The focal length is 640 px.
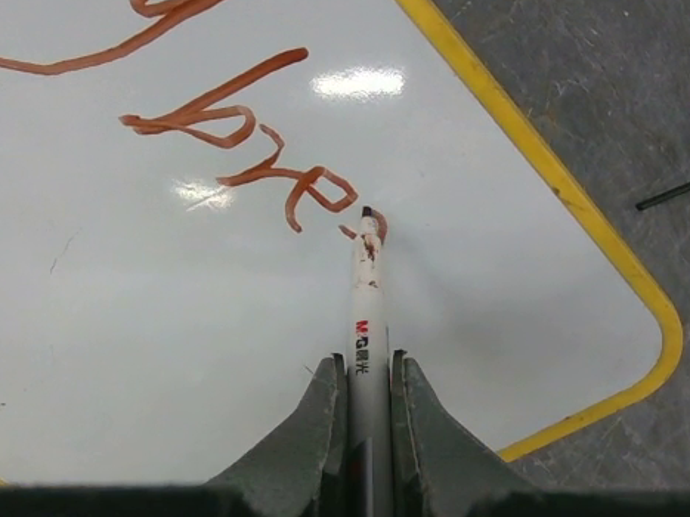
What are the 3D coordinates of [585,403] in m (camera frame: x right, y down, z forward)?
(0.079, 0.048, 0.202)

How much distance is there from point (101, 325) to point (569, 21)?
324mm

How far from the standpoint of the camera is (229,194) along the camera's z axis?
0.19 meters

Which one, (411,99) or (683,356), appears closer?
(411,99)

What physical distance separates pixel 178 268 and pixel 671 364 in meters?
0.16

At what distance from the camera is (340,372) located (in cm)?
12.9

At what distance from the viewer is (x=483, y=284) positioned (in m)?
0.19

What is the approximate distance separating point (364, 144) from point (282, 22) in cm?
3.6

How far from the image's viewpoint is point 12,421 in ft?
0.88

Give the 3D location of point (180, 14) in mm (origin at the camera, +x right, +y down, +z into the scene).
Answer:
(-41, -62, 168)

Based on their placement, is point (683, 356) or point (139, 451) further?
point (683, 356)

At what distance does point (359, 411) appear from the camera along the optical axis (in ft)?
0.35

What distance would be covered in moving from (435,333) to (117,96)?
116 mm

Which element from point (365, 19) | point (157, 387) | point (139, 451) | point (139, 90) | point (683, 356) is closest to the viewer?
point (365, 19)

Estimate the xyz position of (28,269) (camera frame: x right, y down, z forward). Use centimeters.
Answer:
(-10.7, 0.4, 22.4)

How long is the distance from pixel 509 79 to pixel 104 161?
0.867 ft

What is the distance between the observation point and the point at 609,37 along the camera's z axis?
1.313ft

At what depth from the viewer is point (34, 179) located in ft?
0.67

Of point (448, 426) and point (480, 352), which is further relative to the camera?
point (480, 352)

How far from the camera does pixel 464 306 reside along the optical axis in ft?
0.64

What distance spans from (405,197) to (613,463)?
1.085 ft

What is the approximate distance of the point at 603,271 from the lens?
0.18 m

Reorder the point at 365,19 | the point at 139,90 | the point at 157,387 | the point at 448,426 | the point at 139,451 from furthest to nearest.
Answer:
the point at 139,451 → the point at 157,387 → the point at 139,90 → the point at 365,19 → the point at 448,426
